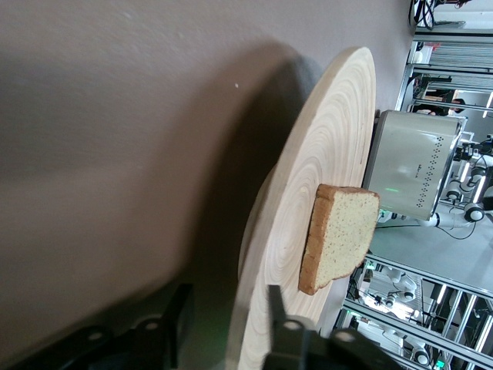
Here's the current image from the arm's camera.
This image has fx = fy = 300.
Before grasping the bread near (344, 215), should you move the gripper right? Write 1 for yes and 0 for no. 1
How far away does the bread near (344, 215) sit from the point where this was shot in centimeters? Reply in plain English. The bread near (344, 215) has a depth from the camera of 30.0 centimetres.
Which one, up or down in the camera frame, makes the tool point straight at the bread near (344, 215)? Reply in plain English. For the jaws to point directly at the bread near (344, 215), the camera frame direction is up.
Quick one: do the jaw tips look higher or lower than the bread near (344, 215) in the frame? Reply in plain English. The jaw tips are lower in the frame.
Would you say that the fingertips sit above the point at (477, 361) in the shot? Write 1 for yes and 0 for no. 1.
